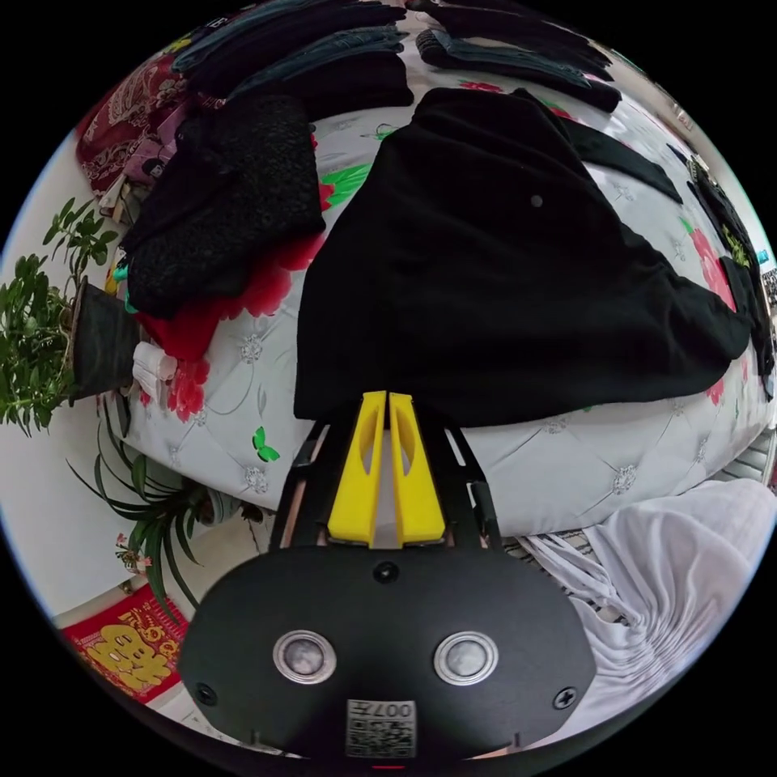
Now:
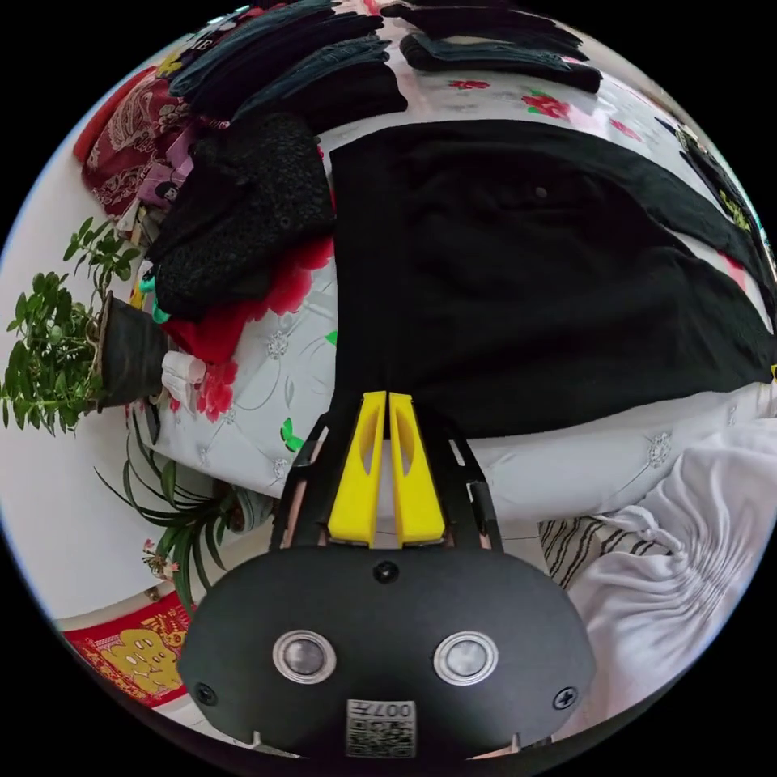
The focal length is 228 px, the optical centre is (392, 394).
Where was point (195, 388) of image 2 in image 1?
[166, 385]
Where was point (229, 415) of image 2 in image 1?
[200, 417]
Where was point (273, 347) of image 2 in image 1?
[246, 351]
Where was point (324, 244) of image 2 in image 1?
[307, 244]
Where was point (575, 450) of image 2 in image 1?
[543, 477]
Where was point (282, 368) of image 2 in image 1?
[255, 374]
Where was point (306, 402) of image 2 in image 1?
[279, 414]
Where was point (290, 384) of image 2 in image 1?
[264, 391]
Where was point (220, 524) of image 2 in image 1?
[190, 517]
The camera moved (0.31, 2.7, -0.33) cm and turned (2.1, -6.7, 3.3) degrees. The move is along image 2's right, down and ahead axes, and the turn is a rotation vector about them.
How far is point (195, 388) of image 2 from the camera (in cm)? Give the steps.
Same point in image 1: (166, 385)
Lens distortion: too large to triangulate
Depth ≈ 34.6 cm
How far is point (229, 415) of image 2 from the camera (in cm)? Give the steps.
Same point in image 1: (200, 417)
Lens distortion: too large to triangulate
Depth ≈ 30.4 cm
